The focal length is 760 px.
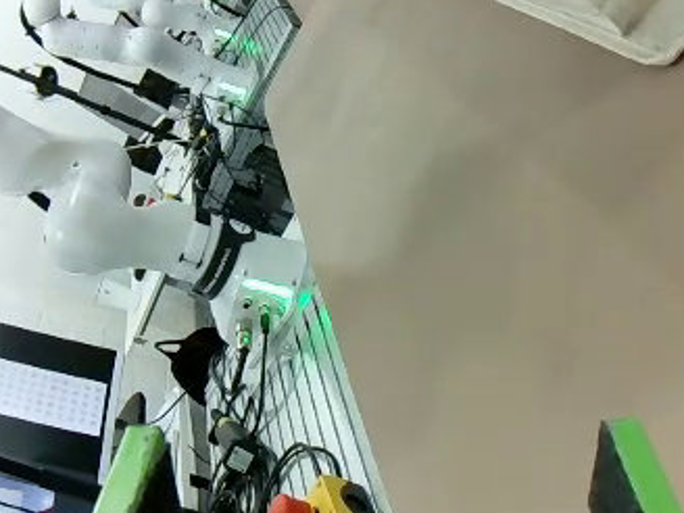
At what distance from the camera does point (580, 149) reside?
0.44 meters

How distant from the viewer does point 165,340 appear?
238.8cm

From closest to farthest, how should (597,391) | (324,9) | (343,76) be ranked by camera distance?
(597,391)
(343,76)
(324,9)

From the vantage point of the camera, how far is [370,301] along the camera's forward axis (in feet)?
2.02

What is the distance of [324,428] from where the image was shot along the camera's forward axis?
0.93 meters

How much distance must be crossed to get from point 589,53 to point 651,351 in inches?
8.72

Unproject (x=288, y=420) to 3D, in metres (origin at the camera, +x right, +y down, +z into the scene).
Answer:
(-0.076, 0.227, 1.037)

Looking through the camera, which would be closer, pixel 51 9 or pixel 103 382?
pixel 103 382

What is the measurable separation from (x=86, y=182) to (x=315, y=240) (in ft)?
1.32

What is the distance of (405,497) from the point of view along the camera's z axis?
18.33 inches

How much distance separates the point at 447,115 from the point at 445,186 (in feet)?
0.24

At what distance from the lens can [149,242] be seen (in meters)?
1.07

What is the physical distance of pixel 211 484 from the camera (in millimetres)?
1172

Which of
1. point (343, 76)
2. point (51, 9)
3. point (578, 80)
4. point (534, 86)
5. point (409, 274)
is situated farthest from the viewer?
point (51, 9)

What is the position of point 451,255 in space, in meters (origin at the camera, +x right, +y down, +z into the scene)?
(0.077, -0.001, 0.528)

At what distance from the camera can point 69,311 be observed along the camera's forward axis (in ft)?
12.39

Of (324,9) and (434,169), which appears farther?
(324,9)

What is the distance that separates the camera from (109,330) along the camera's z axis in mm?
3821

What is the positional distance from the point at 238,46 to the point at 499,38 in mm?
2220

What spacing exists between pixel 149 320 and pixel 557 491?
6.954 ft

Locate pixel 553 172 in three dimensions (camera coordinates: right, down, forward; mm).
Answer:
(131, -52, 454)

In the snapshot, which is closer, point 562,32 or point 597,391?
point 597,391

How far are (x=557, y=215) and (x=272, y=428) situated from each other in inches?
28.87
